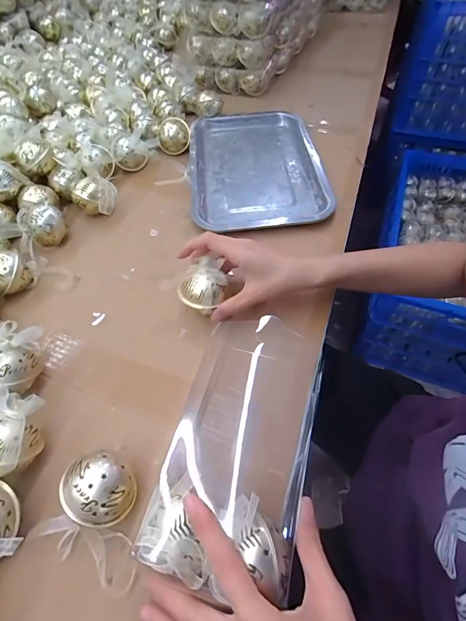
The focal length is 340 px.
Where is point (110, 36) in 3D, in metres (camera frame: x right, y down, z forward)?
(-0.333, -0.747, 0.824)

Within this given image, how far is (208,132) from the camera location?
61.7cm

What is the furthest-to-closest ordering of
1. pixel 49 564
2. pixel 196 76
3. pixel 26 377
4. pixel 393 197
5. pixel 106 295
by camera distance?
1. pixel 393 197
2. pixel 196 76
3. pixel 106 295
4. pixel 26 377
5. pixel 49 564

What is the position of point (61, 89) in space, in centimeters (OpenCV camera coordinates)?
(-35.2, -45.7, 63.4)

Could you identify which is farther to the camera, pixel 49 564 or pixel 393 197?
pixel 393 197

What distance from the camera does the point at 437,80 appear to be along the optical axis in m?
1.11

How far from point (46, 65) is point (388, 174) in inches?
53.81

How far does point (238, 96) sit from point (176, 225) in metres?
0.43

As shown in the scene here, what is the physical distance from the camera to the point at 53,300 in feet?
1.40

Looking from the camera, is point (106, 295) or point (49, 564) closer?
point (49, 564)

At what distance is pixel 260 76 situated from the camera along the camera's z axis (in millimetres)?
666

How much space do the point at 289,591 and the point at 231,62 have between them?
0.81 meters

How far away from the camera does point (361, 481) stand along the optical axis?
1.535ft

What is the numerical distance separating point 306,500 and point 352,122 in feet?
2.11

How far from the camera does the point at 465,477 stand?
0.27 m

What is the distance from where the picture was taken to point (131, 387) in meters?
0.37

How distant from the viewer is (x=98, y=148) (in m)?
0.53

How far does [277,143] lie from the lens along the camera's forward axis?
59.8 centimetres

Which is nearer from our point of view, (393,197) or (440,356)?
(440,356)

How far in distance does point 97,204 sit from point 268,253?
0.925 feet

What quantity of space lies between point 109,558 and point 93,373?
0.17 metres

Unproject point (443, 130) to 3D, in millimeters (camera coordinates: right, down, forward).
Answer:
(814, -710, 1238)

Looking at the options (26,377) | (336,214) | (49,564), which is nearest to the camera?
(49,564)
